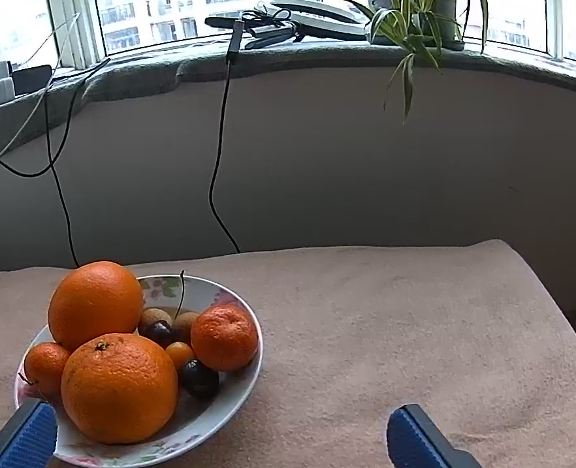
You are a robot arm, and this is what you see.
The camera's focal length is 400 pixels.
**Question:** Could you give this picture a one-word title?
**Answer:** Harvest

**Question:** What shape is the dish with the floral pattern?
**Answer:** The dish is round.

**Question:** Does the spot at (492, 301) sit beyond the 20 inches mark from the camera? Answer yes or no.
**Answer:** No.

**Question:** Work out how far the small mandarin at (45, 367) is from the camera's viewpoint.
**Answer:** 8.3 inches.

**Question:** Camera distance of the bowl at (236, 395)?
**Answer:** 8.5 inches.

**Question:** Find the real distance, not the image one, between the spot at (230, 460) and the bowl at (236, 395).
**Answer:** 1.6 inches.

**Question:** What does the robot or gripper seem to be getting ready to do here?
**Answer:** Picking up fruit, perhaps

